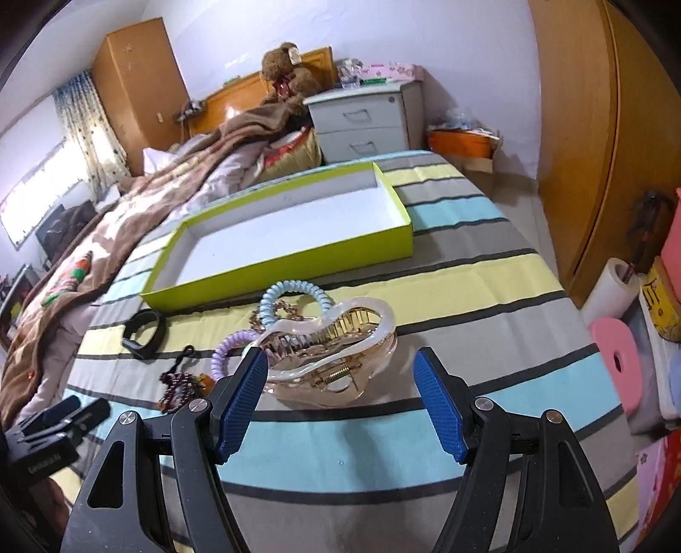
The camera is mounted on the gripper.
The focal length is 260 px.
I'd like the distance from the camera to the point at (541, 276).
16.6 cm.
Checking: how far is the point at (258, 243) from the point at (324, 271)?
10.6 cm.
Which is the far one, the point at (324, 271) or the point at (258, 243)?
The point at (258, 243).
